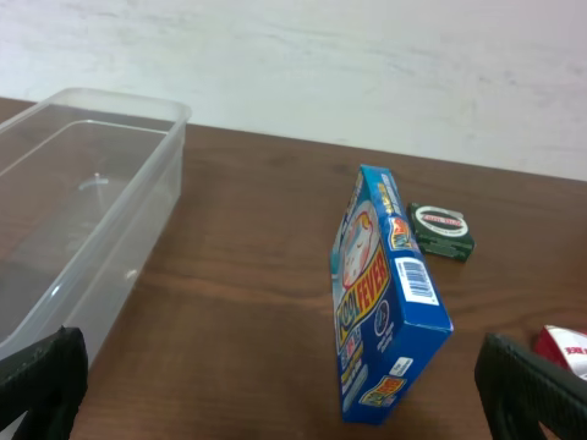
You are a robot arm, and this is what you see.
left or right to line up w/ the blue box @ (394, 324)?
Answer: right
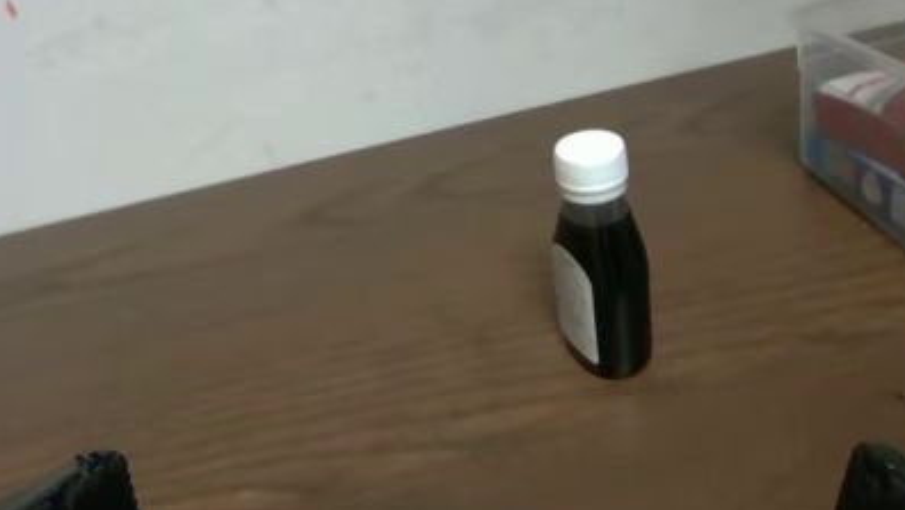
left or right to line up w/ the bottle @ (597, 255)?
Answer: right
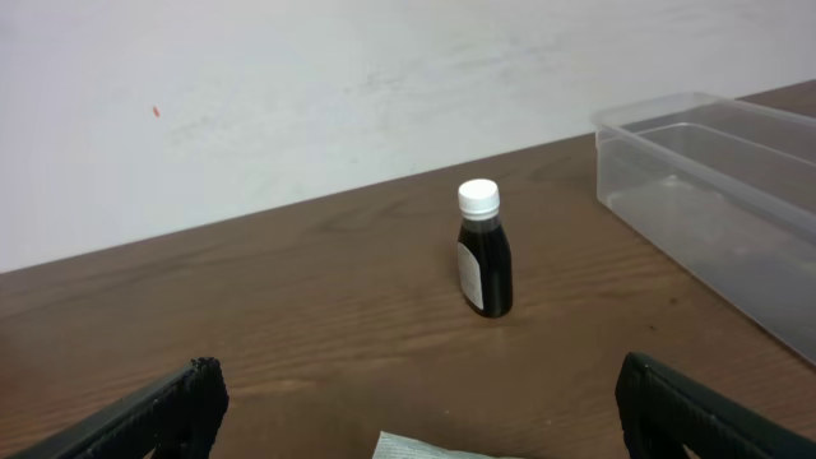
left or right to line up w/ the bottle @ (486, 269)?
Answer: right
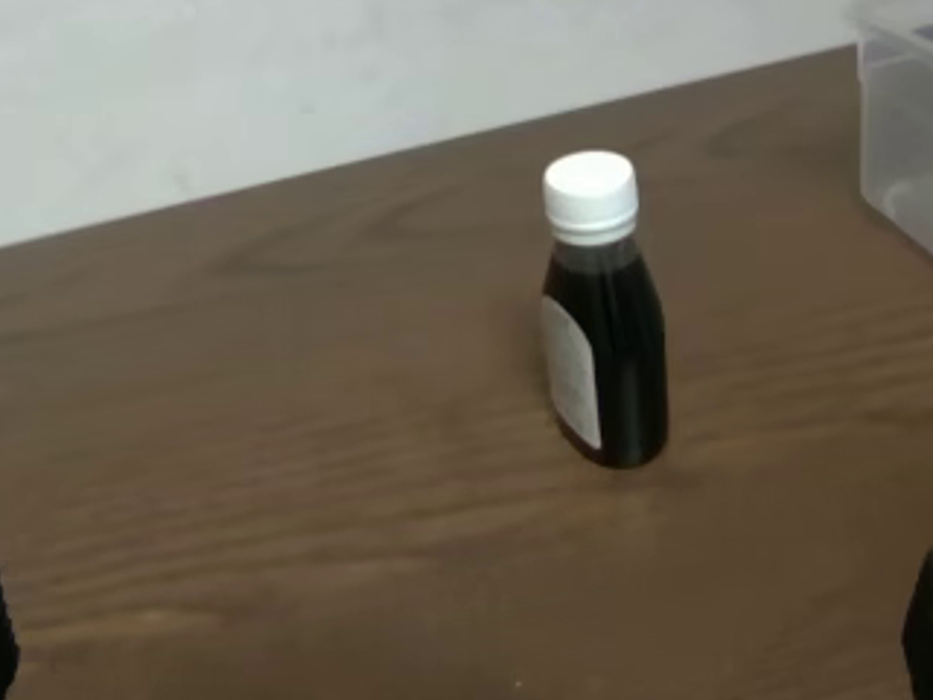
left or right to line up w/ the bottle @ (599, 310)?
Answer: right
